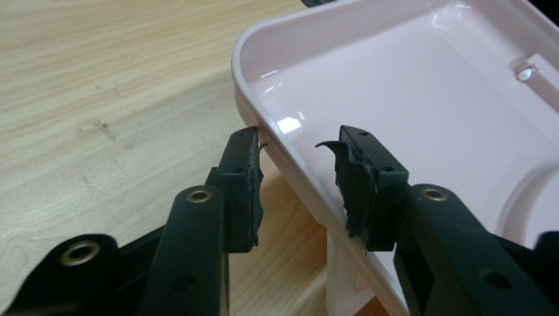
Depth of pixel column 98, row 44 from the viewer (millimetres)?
Pixel column 98, row 44 sits about 208 mm away.
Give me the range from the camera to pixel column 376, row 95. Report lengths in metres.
I'd estimate 0.154 m.
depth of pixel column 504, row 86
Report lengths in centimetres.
Estimated at 18.0 cm.
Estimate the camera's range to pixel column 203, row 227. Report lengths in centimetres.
Estimated at 6.3 cm.
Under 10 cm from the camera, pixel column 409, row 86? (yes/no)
no
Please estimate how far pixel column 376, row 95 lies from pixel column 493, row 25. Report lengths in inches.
approx 4.5 in
